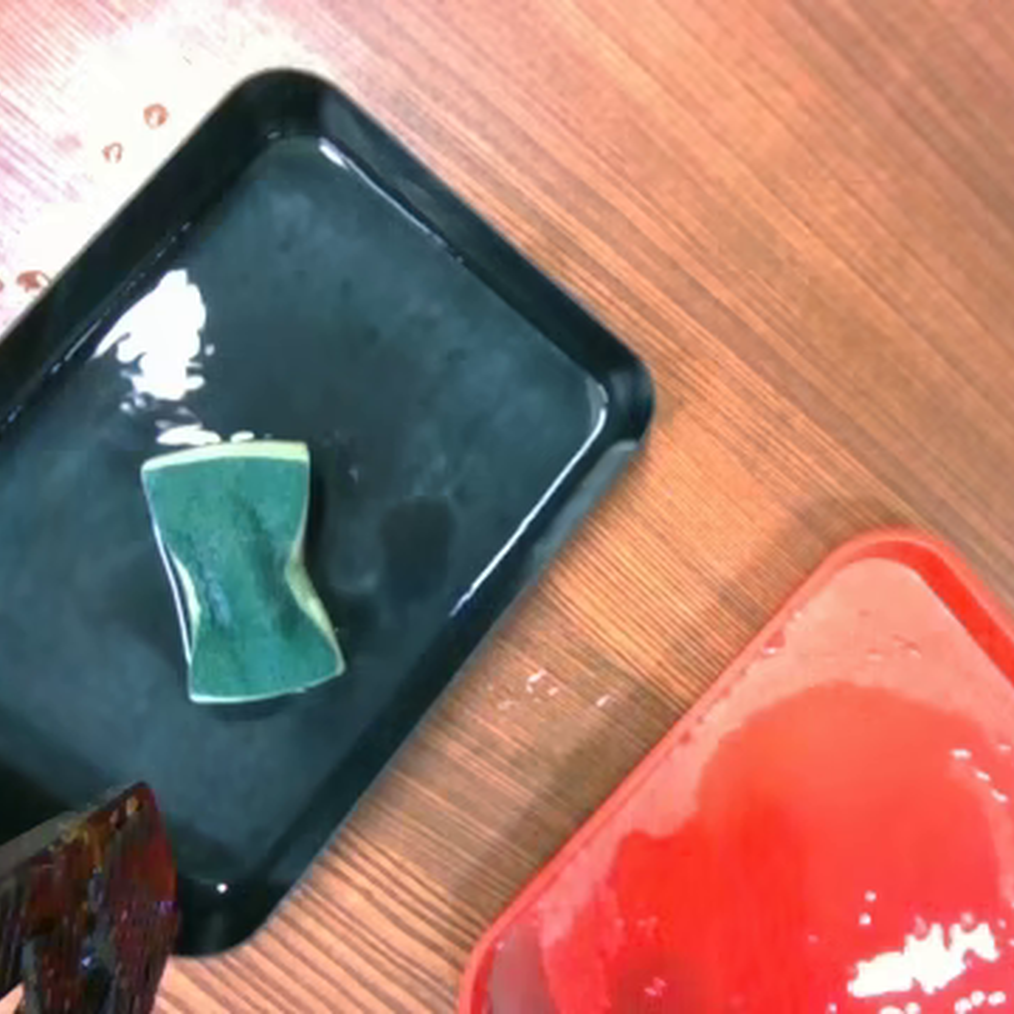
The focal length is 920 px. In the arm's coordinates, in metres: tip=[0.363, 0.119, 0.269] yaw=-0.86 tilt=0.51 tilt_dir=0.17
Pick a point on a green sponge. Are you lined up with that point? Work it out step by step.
Green sponge: at (223, 488)
Where the gripper would land: (431, 578)
Offset right in the picture ≈ -0.074 m
Offset up in the picture ≈ 0.036 m
Picture right, in the arm's axes = (cos(yaw), sin(yaw)) = (cos(-0.86), sin(-0.86)) = (0.652, -0.758)
Picture up, in the arm's axes = (-sin(yaw), cos(yaw)) = (0.758, 0.652)
Move = offset right · picture right + offset up · picture up = -0.074 · (0.652, -0.758) + 0.036 · (0.758, 0.652) = (-0.021, 0.080) m
Target = tip + move = (0.363, 0.119) + (-0.021, 0.080) = (0.342, 0.199) m
Length of the move = √((-0.021)² + 0.080²) = 0.083 m
Lined up (within 0.02 m)? 0.083 ≥ 0.02, so no
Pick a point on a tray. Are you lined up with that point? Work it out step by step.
Tray: at (299, 305)
Where the gripper would land: (431, 578)
Offset right in the picture ≈ -0.050 m
Offset up in the picture ≈ 0.105 m
Picture right, in the arm's axes = (cos(yaw), sin(yaw)) = (cos(-0.86), sin(-0.86)) = (0.652, -0.758)
Picture up, in the arm's axes = (-sin(yaw), cos(yaw)) = (0.758, 0.652)
Move = offset right · picture right + offset up · picture up = -0.050 · (0.652, -0.758) + 0.105 · (0.758, 0.652) = (0.047, 0.106) m
Target = tip + move = (0.363, 0.119) + (0.047, 0.106) = (0.410, 0.225) m
Length of the move = √(0.047² + 0.106²) = 0.116 m
Lined up (within 0.02 m)? 0.116 ≥ 0.02, so no
